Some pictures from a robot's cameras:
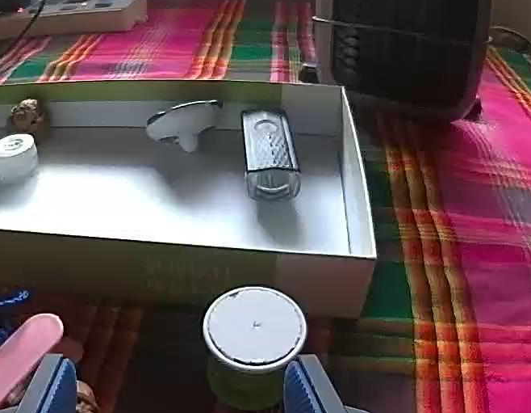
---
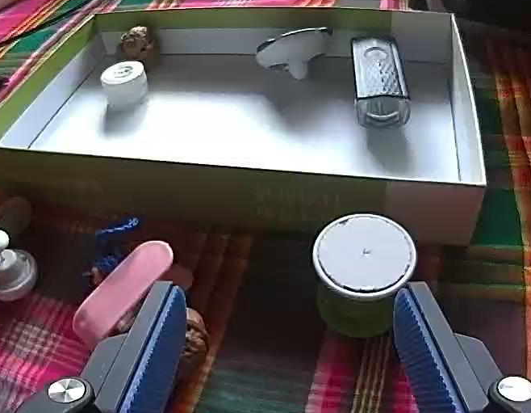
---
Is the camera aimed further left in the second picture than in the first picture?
Yes.
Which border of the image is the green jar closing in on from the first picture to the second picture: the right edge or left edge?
Right edge.
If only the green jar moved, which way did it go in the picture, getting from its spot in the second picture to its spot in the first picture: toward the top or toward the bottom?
Toward the bottom.
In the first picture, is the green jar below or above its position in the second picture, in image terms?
Below.
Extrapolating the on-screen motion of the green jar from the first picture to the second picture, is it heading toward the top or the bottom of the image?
The top.
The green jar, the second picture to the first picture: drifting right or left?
Left.
